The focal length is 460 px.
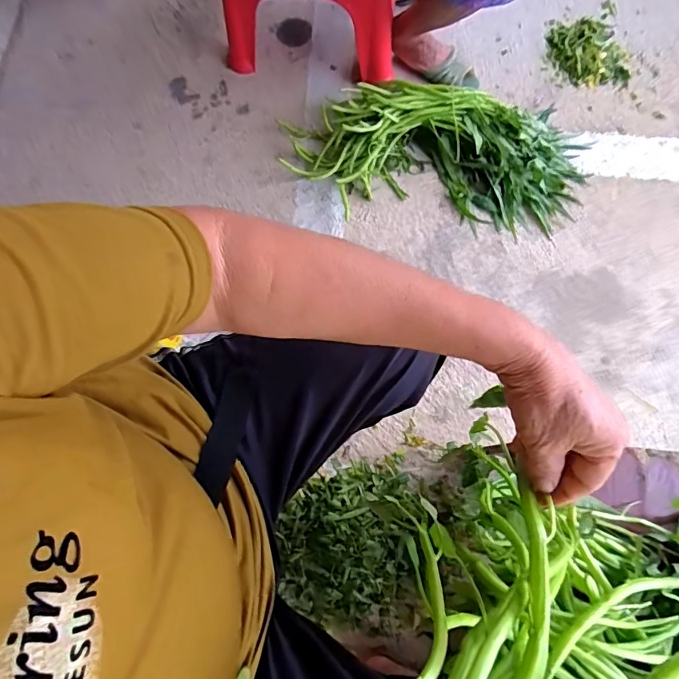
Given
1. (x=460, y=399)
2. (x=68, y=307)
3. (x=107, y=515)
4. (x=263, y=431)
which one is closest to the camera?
(x=68, y=307)

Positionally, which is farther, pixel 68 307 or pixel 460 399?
pixel 460 399

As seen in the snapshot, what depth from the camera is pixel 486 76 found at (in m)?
1.174

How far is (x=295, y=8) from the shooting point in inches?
44.53

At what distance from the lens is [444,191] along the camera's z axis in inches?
41.12

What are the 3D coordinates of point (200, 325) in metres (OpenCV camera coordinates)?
(-0.094, -0.009, 0.308)

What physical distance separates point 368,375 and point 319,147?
2.556 feet

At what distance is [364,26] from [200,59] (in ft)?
1.431

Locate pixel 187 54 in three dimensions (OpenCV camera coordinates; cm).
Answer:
(-39.0, -73.1, 117.0)

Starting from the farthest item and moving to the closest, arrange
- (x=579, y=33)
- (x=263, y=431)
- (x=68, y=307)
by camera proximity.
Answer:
(x=579, y=33) → (x=263, y=431) → (x=68, y=307)

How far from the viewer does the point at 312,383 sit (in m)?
0.461

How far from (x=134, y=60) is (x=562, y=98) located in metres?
1.099

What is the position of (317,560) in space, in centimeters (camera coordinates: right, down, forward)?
(-3.9, 39.5, 81.7)

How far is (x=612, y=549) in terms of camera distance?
1.616ft

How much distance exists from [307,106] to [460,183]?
1.331 feet

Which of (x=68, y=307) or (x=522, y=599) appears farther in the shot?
(x=522, y=599)

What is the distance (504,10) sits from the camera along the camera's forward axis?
1.207 m

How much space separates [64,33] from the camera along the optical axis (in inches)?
47.88

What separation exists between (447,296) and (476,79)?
3.649ft

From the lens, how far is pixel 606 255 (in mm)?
1014

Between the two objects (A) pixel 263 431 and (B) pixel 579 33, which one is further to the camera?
(B) pixel 579 33

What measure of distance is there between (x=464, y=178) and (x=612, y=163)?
0.366 metres

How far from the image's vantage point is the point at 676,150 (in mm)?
1106
